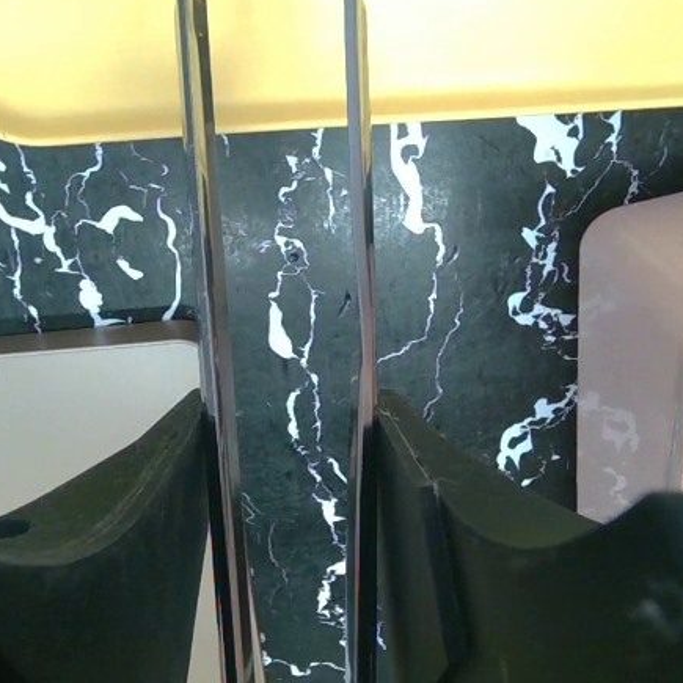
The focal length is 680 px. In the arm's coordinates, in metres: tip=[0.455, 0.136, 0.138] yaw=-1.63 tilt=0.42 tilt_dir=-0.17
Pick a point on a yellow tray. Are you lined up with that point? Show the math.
Yellow tray: pixel (512, 30)
Spot straight below the gripper: (274, 225)
Error right in the picture: about 0.080 m
Error up in the picture: about 0.068 m
Picture right, in the arm's axes = (cos(yaw), sin(yaw)) = (cos(-1.63), sin(-1.63)) = (-0.059, -0.998)
Picture up, in the arm's axes = (-sin(yaw), cos(yaw)) = (0.998, -0.059)
Move = error right * picture right + error up * picture up = 0.080 * (-0.059, -0.998) + 0.068 * (0.998, -0.059) = (0.063, -0.084) m
New position = tip + move = (0.455, 0.136) + (0.063, -0.084) = (0.518, 0.052) m
Length of the move = sqrt(0.063^2 + (-0.084)^2) = 0.105 m
Lined up (within 0.02 m)? 0.105 >= 0.02, so no
